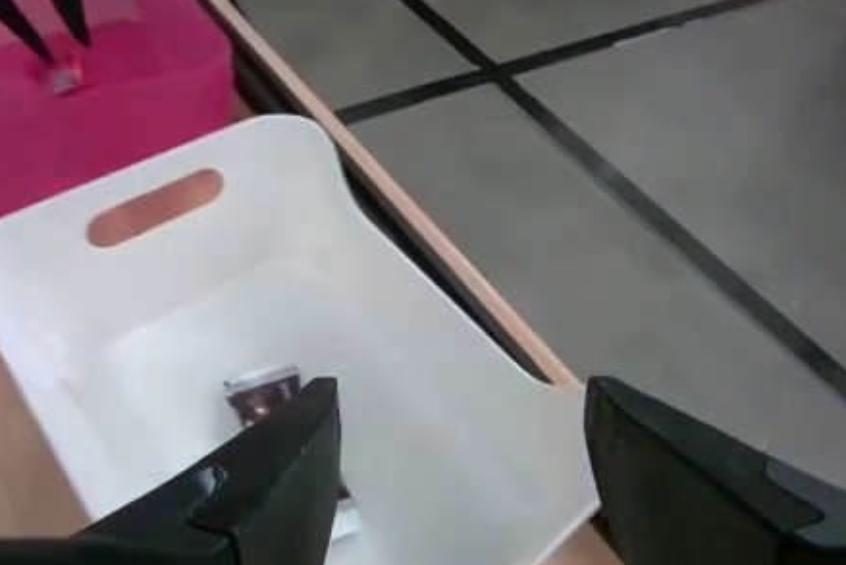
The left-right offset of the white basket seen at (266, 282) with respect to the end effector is 3.3 inches to the left.
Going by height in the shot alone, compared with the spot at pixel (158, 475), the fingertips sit higher.
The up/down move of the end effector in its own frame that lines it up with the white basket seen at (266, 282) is 1.5 inches down.
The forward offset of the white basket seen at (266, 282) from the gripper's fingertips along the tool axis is 7.3 inches.
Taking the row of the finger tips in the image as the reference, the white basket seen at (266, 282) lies above it.
